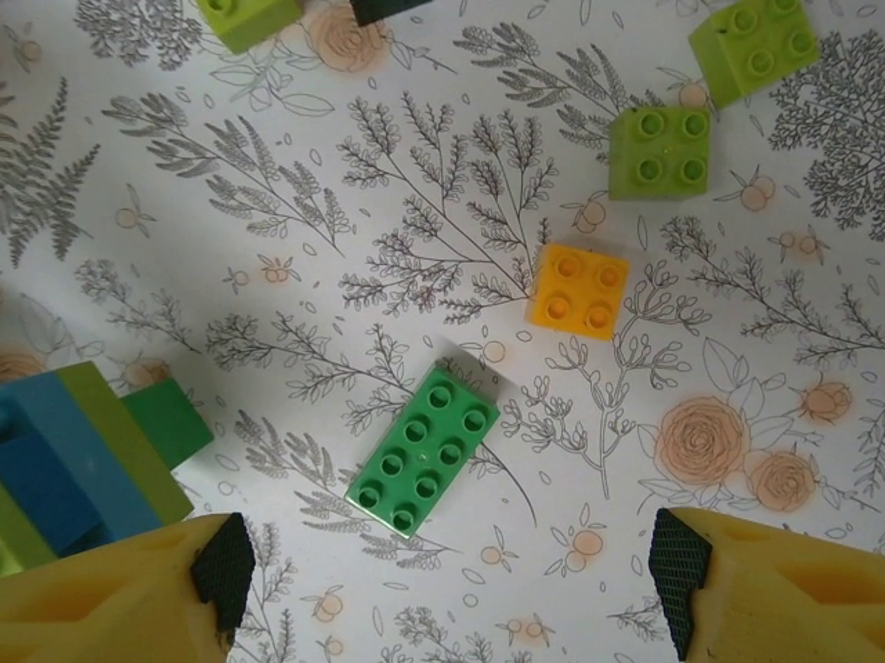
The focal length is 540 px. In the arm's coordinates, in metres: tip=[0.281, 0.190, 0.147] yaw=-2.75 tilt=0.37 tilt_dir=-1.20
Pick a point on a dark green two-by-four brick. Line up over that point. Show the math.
Dark green two-by-four brick: pixel (425, 449)
Spot straight below the gripper: (446, 404)
Offset right in the picture: about -0.009 m
Offset up in the picture: about -0.018 m
Picture right, in the arm's axes = (cos(yaw), sin(yaw)) = (cos(-2.75), sin(-2.75)) = (-0.924, -0.382)
Picture up, in the arm's axes = (-sin(yaw), cos(yaw)) = (0.382, -0.924)
Move = offset right * picture right + offset up * picture up = -0.009 * (-0.924, -0.382) + (-0.018) * (0.382, -0.924) = (0.001, 0.020) m
New position = tip + move = (0.281, 0.190) + (0.001, 0.020) = (0.282, 0.210) m
Distance to move = sqrt(0.001^2 + 0.020^2) = 0.02002 m
Already lined up (within 0.02 m)? 0.02002 >= 0.02, so no
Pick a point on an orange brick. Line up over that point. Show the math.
Orange brick: pixel (578, 290)
Spot straight below the gripper: (446, 404)
Offset right in the picture: about 0.051 m
Offset up in the picture: about 0.042 m
Picture right, in the arm's axes = (cos(yaw), sin(yaw)) = (cos(-2.75), sin(-2.75)) = (-0.924, -0.382)
Picture up, in the arm's axes = (-sin(yaw), cos(yaw)) = (0.382, -0.924)
Move = offset right * picture right + offset up * picture up = 0.051 * (-0.924, -0.382) + 0.042 * (0.382, -0.924) = (-0.031, -0.058) m
New position = tip + move = (0.281, 0.190) + (-0.031, -0.058) = (0.250, 0.132) m
Distance to move = sqrt((-0.031)^2 + (-0.058)^2) = 0.066 m
Already lined up (within 0.02 m)? 0.066 >= 0.02, so no
